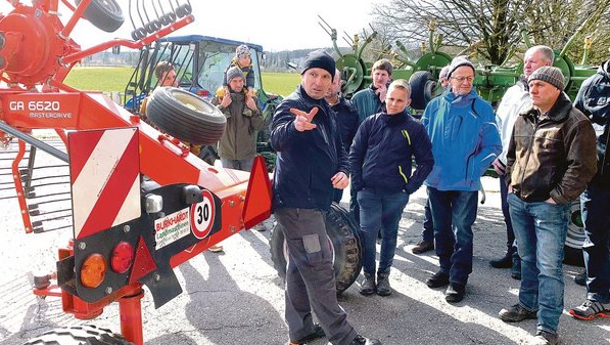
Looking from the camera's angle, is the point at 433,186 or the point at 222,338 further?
the point at 433,186

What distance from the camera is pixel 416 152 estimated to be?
3837mm

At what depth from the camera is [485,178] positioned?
9.32m

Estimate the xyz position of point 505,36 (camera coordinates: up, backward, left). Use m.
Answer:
(4.12, -15.59, -6.08)

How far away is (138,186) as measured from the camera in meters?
1.86

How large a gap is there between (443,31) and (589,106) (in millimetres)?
14860

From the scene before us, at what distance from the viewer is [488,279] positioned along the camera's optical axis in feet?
14.3

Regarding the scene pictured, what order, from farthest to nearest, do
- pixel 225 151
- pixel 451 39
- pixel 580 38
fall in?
1. pixel 451 39
2. pixel 580 38
3. pixel 225 151

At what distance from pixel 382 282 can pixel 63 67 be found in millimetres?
2705

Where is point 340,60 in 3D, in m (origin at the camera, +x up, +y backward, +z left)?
(1.47, -6.79, -0.47)

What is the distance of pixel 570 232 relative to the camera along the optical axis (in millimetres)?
4538

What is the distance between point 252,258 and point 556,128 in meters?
2.81

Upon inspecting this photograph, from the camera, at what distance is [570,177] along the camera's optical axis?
3034 mm

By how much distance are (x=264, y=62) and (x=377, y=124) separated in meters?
6.27

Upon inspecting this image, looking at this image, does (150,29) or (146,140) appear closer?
(146,140)

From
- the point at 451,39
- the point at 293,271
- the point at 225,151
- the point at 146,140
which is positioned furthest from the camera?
the point at 451,39

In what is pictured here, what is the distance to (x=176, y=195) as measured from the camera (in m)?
2.12

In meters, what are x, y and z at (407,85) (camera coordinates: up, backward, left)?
(0.64, -3.80, -0.76)

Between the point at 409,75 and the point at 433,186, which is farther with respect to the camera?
the point at 409,75

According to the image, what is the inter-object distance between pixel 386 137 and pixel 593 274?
1764mm

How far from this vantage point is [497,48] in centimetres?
1572

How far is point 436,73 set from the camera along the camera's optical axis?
621cm

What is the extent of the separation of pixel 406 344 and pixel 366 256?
2.98 ft
